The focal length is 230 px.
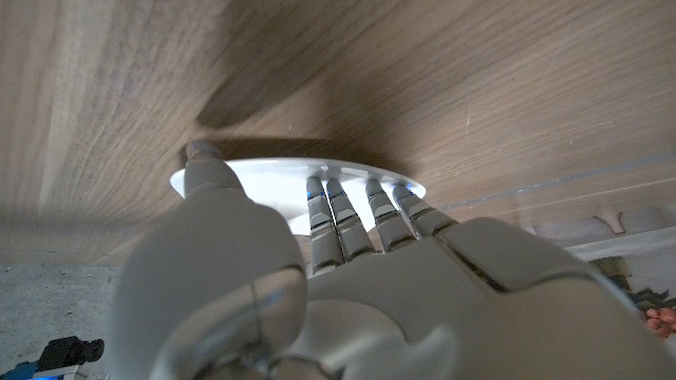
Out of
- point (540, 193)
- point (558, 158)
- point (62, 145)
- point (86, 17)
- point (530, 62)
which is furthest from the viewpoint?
point (540, 193)

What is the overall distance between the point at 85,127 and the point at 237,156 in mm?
87

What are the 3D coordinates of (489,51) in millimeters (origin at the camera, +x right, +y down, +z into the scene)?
(73, -62, 109)

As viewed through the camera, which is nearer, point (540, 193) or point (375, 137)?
point (375, 137)

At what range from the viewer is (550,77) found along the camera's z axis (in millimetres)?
125

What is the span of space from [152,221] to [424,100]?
357mm

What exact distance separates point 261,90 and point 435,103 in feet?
0.326

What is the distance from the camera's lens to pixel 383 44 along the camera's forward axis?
0.104 m

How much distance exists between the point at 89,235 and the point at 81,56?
40.6 centimetres

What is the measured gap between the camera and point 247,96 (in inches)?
5.01

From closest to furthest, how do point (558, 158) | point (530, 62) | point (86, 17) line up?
1. point (86, 17)
2. point (530, 62)
3. point (558, 158)

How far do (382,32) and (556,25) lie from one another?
0.074m

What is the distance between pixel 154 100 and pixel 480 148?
0.221 metres

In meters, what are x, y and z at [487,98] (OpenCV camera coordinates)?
(0.090, -0.053, 0.137)

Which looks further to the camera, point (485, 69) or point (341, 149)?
point (341, 149)

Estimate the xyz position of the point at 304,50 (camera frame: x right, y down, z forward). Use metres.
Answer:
(-0.012, -0.060, 0.104)

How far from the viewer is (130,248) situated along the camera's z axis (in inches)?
18.66

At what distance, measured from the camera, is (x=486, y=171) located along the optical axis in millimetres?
225

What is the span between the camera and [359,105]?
5.38 inches

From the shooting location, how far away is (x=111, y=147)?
0.533ft

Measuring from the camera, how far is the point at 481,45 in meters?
0.107

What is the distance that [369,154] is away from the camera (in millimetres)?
186
